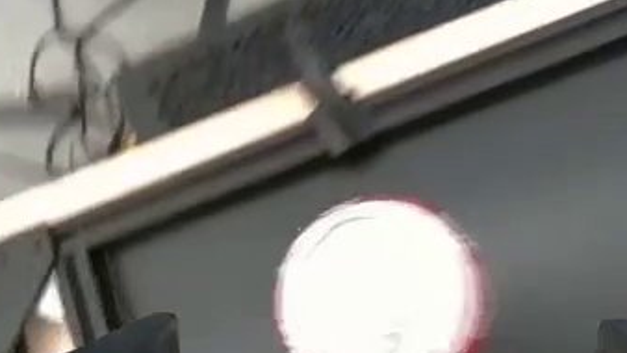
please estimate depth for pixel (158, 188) 31.9 cm
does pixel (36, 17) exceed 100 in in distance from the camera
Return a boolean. false
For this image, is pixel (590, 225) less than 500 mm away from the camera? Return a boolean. true
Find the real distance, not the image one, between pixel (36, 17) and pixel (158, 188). 128.7 cm
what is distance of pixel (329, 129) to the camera 30.1 cm
